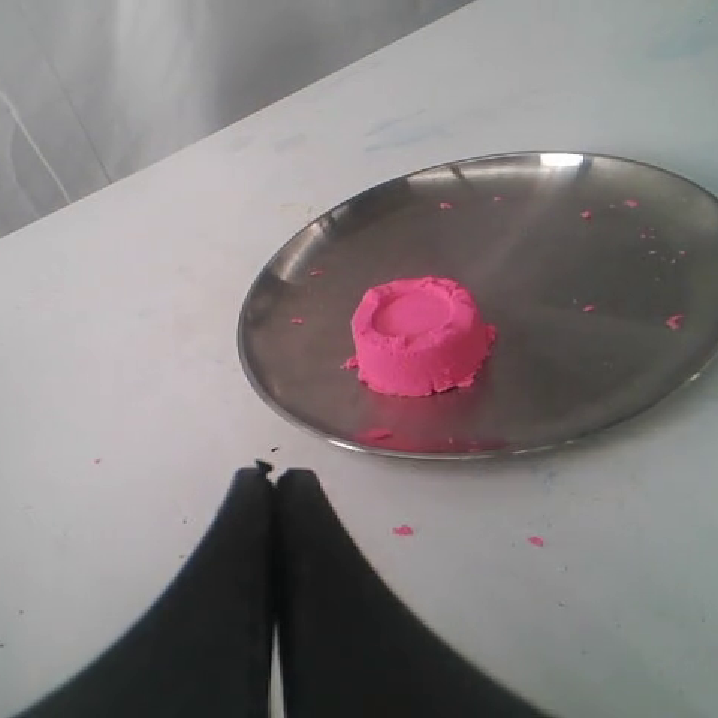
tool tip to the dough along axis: 224 millimetres
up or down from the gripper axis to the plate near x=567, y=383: down
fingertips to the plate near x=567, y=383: 250 millimetres
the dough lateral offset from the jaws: right by 71 millimetres
